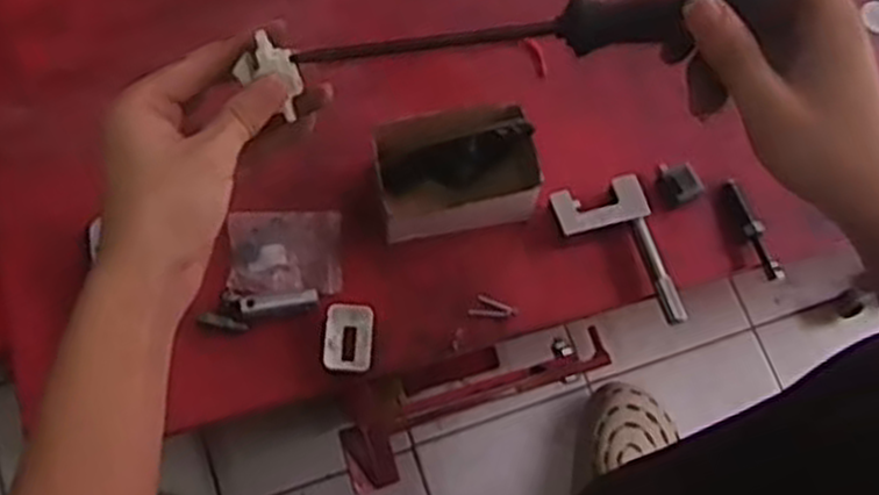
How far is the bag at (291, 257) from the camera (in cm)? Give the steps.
Endpoints: (230, 252), (339, 252)
Physical span ~ 9.8 cm
Span in pixels = 339 - 230 = 109 px
Focal length ~ 920 px
Depth = focal length * physical span / span in pixels = 920 * 9.8 / 109 = 82.7 cm
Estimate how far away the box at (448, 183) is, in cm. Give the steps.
Endpoints: (378, 187), (539, 158)
Physical span ~ 14.7 cm
Span in pixels = sqrt((539 - 378)**2 + (187 - 158)**2) = 164 px
Depth = focal length * physical span / span in pixels = 920 * 14.7 / 164 = 82.5 cm
